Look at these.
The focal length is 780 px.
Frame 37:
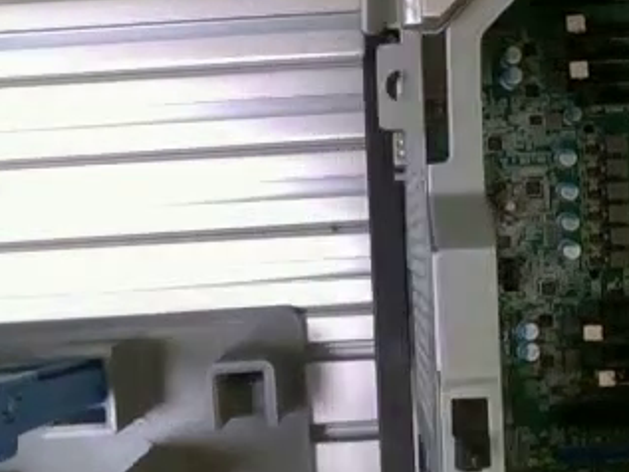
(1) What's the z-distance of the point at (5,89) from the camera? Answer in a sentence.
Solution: In camera coordinates, the point at (5,89) has a depth of 0.386 m.
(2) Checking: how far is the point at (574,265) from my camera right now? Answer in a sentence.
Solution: The distance between the lens and the point at (574,265) is 0.350 m.
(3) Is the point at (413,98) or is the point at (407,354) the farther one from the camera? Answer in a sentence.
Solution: Between the point at (413,98) and the point at (407,354), the greater distance from the camera belongs to the point at (407,354).
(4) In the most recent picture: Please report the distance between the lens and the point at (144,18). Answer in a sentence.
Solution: The point at (144,18) appears at a camera distance of 0.382 m.
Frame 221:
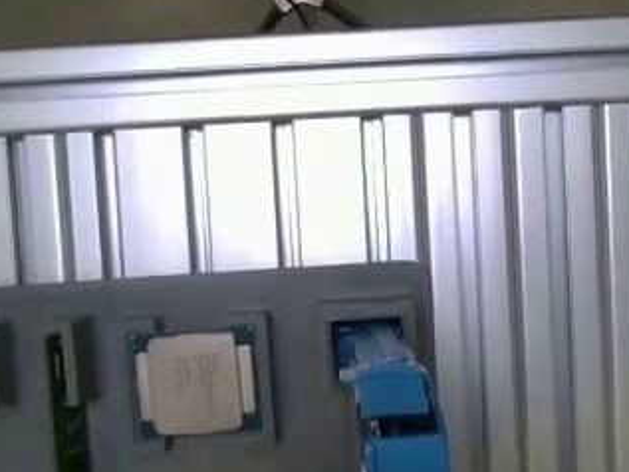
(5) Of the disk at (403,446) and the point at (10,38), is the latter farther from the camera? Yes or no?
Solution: Yes.
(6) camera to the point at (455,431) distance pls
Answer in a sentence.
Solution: The camera is separated from the point at (455,431) by 0.340 m.
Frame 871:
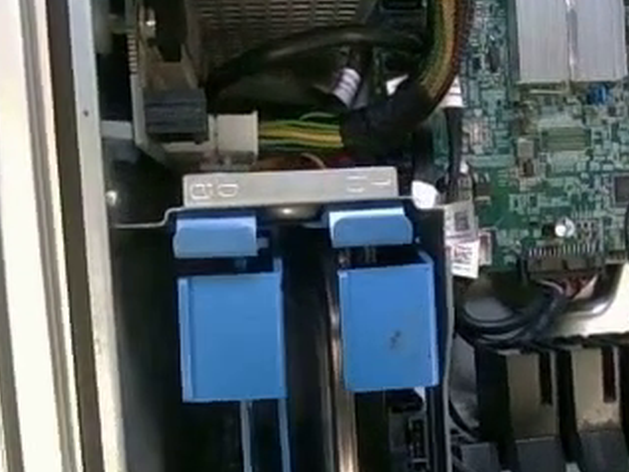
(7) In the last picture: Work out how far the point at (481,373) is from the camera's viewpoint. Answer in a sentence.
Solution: The point at (481,373) sits 0.252 m from the camera.
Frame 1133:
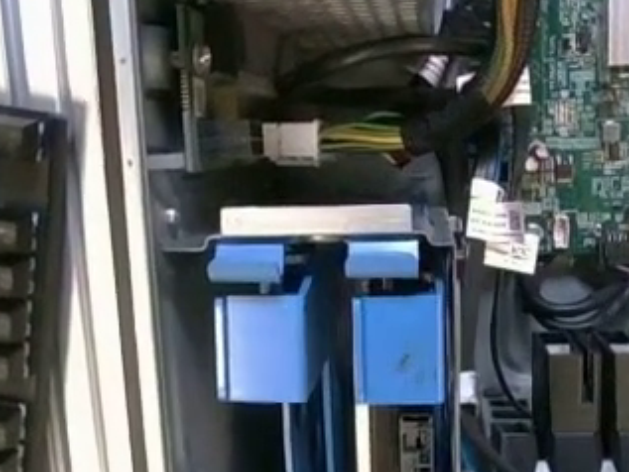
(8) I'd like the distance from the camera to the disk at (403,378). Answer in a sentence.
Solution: The depth at the disk at (403,378) is 0.183 m.
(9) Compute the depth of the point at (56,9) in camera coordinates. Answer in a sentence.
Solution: The distance from the camera to the point at (56,9) is 0.351 m.
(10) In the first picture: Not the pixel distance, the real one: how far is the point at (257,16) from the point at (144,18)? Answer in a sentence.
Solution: Taking depth into account, the point at (257,16) and the point at (144,18) are 0.054 m apart.
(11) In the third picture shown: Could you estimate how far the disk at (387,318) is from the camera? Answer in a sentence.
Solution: The distance between the lens and the disk at (387,318) is 0.165 m.
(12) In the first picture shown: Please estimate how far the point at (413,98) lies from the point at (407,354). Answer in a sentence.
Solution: distance from the point at (413,98) to the point at (407,354) is roughly 0.162 m
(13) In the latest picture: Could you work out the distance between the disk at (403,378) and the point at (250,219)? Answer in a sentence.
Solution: In the real scene, the disk at (403,378) and the point at (250,219) are separated by 0.052 m, point to point.
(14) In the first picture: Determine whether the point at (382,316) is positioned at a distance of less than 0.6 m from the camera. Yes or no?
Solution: Yes.
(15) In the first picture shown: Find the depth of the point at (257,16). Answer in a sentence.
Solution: The depth of the point at (257,16) is 0.378 m.
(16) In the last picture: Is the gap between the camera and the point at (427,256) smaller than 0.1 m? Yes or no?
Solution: No.
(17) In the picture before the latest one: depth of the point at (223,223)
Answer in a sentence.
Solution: The camera is separated from the point at (223,223) by 0.160 m.
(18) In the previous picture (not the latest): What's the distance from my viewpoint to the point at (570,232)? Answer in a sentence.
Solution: The point at (570,232) sits 0.308 m from the camera.
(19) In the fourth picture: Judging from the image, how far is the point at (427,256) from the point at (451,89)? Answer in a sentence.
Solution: The point at (427,256) and the point at (451,89) sit about 0.148 m from each other.
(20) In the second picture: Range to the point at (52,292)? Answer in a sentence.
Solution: The point at (52,292) is at a depth of 0.346 m.
